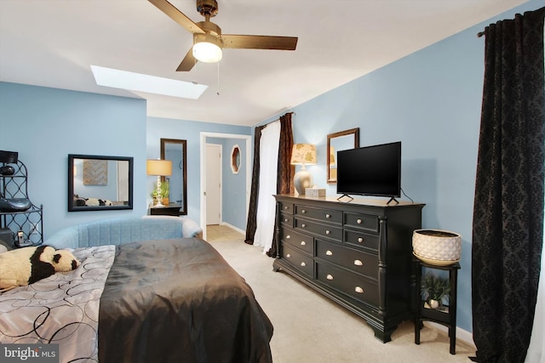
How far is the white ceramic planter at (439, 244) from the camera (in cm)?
192.6
